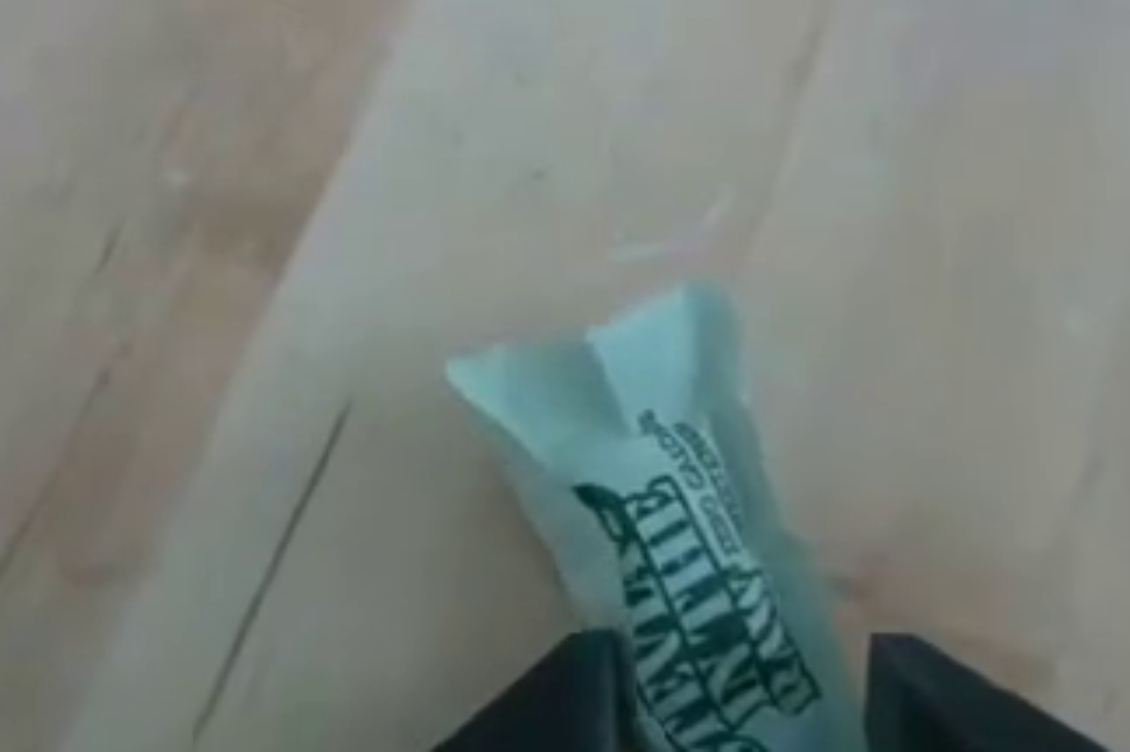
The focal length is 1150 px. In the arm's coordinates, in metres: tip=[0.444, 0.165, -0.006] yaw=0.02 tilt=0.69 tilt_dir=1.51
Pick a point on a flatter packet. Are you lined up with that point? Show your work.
Flatter packet: pixel (613, 407)
Spot straight below the gripper: (767, 693)
Error right in the image ≈ -0.016 m
Error up in the image ≈ 0.023 m
Image right, in the arm's axes = (cos(yaw), sin(yaw)) = (cos(0.02), sin(0.02)) = (1.000, 0.020)
Image up, in the arm's axes = (-sin(yaw), cos(yaw)) = (-0.020, 1.000)
Move = error right · image right + error up · image up = -0.016 · (1.000, 0.020) + 0.023 · (-0.020, 1.000) = (-0.016, 0.023) m
Goal = tip + move = (0.444, 0.165) + (-0.016, 0.023) = (0.428, 0.188) m
Length of the move = √((-0.016)² + 0.023²) = 0.028 m
Lined up (within 0.02 m)? 0.028 ≥ 0.02, so no
